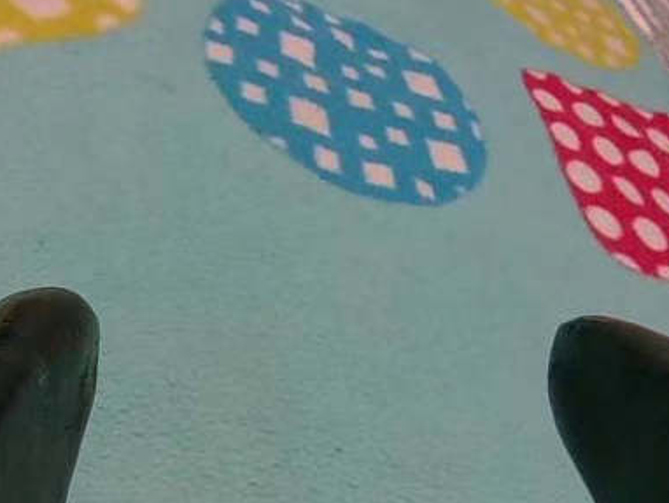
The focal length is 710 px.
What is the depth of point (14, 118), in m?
0.208
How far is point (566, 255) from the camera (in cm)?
28.8
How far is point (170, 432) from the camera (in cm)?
16.3
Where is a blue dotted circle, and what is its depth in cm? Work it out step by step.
Pixel: (358, 106)
Edges: (205, 30), (482, 173)
Apparent size = √((482 - 205)² + (173 - 30)²) = 312 px
Real size ≈ 12.8 cm
Depth = focal length · real size / apparent size = 710 · 12.8 / 312 = 29.1 cm
